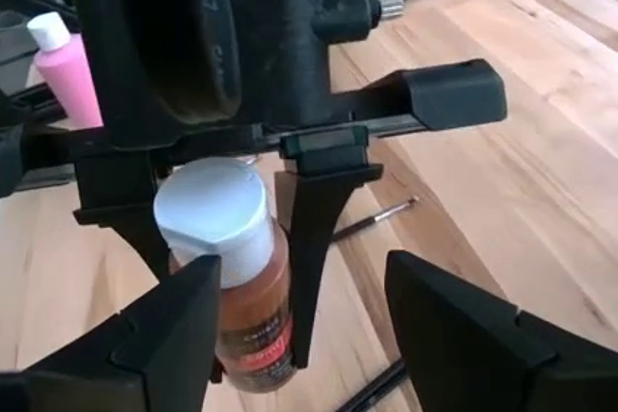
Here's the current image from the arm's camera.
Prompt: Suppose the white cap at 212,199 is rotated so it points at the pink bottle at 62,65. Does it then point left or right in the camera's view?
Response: left

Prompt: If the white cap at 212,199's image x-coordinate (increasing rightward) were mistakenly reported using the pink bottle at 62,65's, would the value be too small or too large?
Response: too small

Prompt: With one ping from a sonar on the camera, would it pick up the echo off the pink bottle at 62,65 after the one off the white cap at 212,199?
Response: yes

